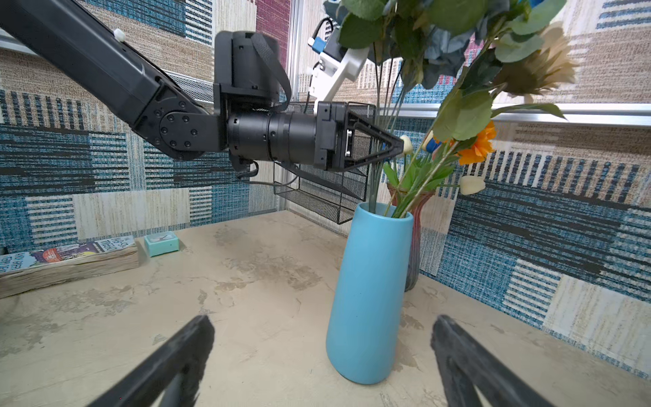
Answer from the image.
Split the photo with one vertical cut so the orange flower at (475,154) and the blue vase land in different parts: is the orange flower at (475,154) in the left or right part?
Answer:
Right.
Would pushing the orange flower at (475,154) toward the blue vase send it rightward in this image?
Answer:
No.
